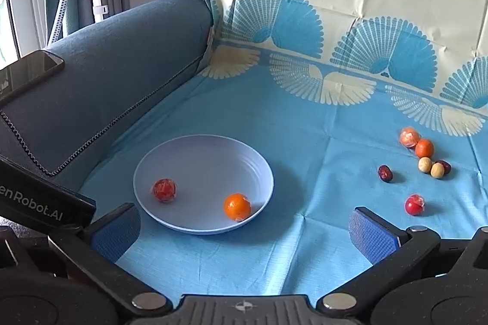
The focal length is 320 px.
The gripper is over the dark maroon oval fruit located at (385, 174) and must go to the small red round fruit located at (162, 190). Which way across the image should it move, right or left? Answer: Left.
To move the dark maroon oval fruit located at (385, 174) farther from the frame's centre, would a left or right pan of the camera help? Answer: Left.
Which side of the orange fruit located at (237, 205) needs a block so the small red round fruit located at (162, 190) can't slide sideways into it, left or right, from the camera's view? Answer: Left.
